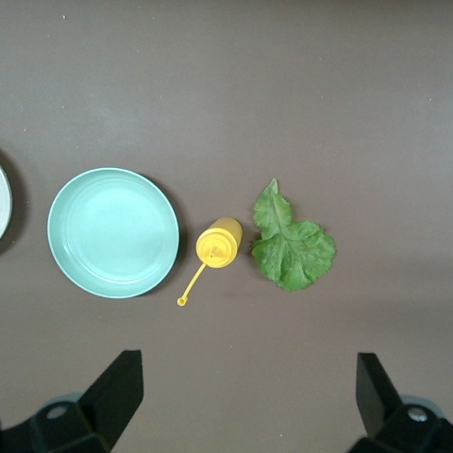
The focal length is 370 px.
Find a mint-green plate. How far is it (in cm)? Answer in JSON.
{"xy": [114, 236], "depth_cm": 56.4}
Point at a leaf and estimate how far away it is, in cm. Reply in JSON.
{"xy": [294, 252], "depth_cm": 55.6}
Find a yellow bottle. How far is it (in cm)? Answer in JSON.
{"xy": [216, 247], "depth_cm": 41.2}
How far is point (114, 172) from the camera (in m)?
0.534
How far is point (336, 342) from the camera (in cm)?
58.7
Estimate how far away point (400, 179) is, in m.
0.547
